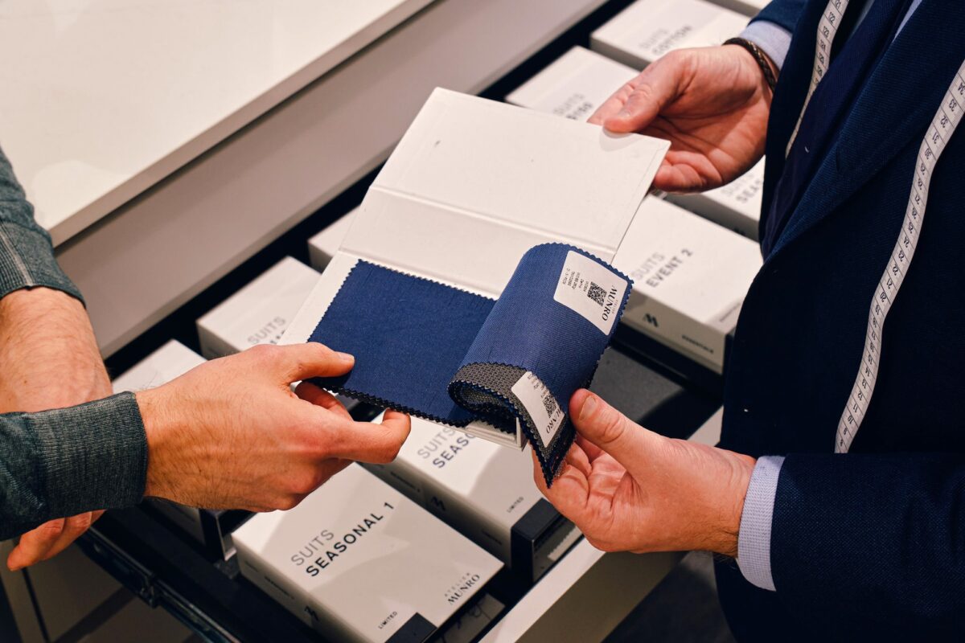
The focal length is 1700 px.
Operator: Distance of the folded fabric swatch seen at 479,342 from the lens in cm?
Robot: Depth: 111cm.
Operator: what is distance of the fabric swatch book to the camera
(Unit: cm)
Robot: 123cm.
Operator: Quick check: how far is the surface at 129,538 from the white swatch cover card seen at 490,198 in cm?
Robot: Estimated: 38cm.
Operator: In terms of depth, which comes first from the camera: the ribbed sweater cuff seen at 92,455 or the white storage box seen at 482,494?
Robot: Looks like the ribbed sweater cuff.
Operator: From the camera, how far is the white swatch cover card in cm?
Robot: The camera is 127cm from the white swatch cover card.
Operator: Which one is closer to the lens, the light blue shirt cuff seen at 758,522 or the surface at 129,538, in this image?
Robot: The light blue shirt cuff seen at 758,522, I think.
Operator: Please give distance of the ribbed sweater cuff seen at 92,455 from the surface at 856,63. (Unit: cm)
Robot: Best guess: 56cm.
